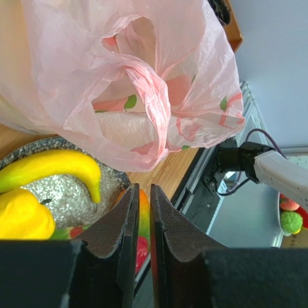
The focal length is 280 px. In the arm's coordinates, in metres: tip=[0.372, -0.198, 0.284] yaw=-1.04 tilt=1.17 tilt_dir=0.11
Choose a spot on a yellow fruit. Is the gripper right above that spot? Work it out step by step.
Yellow fruit: pixel (13, 218)
Going straight down, the gripper lands at: (1, 189)
Error right in the picture ~ 0.003 m
Error up in the picture ~ -0.029 m
Picture right, in the arm's axes = (cos(yaw), sin(yaw)) = (cos(-1.04), sin(-1.04)) = (0.506, -0.862)
Picture up, in the arm's axes = (-sin(yaw), cos(yaw)) = (0.862, 0.506)
Move = error right * picture right + error up * picture up = 0.003 * (0.506, -0.862) + (-0.029) * (0.862, 0.506) = (-0.023, -0.017) m
Target = tip + move = (0.372, -0.198) + (-0.023, -0.017) = (0.349, -0.215) m
Distance to move = sqrt((-0.023)**2 + (-0.017)**2) = 0.029 m
Lined up (within 0.02 m)? 0.029 >= 0.02, so no
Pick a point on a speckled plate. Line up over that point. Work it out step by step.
Speckled plate: pixel (61, 193)
Going straight down, the gripper lands at: (1, 189)
Error right in the picture ~ 0.091 m
Error up in the picture ~ -0.003 m
Picture right, in the arm's axes = (cos(yaw), sin(yaw)) = (cos(-1.04), sin(-1.04)) = (0.506, -0.862)
Picture up, in the arm's axes = (-sin(yaw), cos(yaw)) = (0.862, 0.506)
Move = error right * picture right + error up * picture up = 0.091 * (0.506, -0.862) + (-0.003) * (0.862, 0.506) = (0.043, -0.080) m
Target = tip + move = (0.372, -0.198) + (0.043, -0.080) = (0.415, -0.278) m
Distance to move = sqrt(0.043**2 + (-0.080)**2) = 0.091 m
Lined up to begin with (within 0.02 m)? 0.091 >= 0.02, so no
